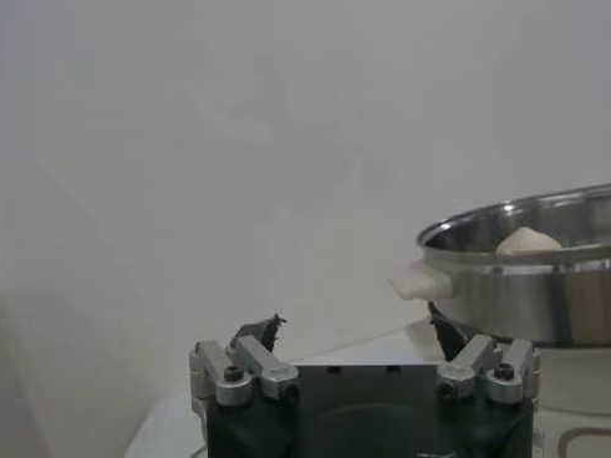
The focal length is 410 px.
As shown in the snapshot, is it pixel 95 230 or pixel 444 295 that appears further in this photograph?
pixel 95 230

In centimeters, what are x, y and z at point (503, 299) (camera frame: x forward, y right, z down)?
(30.4, 15.2, 5.4)

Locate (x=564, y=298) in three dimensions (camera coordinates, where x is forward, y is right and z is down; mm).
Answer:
(274, 182, 48)

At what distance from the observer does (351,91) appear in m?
0.690

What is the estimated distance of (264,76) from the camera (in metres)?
0.671

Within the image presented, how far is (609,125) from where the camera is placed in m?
0.762

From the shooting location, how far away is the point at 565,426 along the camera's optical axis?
0.299m

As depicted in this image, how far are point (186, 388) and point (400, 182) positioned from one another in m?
0.506

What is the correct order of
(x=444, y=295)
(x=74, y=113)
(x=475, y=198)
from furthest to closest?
1. (x=475, y=198)
2. (x=74, y=113)
3. (x=444, y=295)

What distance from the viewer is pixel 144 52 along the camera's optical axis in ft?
2.128

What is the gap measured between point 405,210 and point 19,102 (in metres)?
0.624

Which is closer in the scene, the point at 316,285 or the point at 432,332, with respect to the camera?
the point at 432,332

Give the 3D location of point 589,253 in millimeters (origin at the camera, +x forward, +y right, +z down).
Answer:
(262, 191, 16)

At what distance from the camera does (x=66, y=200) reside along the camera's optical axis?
657mm

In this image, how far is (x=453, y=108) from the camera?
0.716m

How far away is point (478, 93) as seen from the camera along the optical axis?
2.364 feet

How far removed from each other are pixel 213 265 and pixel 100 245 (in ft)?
0.579

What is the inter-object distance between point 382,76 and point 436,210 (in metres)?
0.251

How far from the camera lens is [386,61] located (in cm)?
69.3

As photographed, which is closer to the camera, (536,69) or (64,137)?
(64,137)

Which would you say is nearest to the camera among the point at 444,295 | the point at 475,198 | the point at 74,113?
the point at 444,295

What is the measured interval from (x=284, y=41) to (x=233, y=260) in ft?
1.198

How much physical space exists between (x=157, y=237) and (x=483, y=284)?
52.1 cm
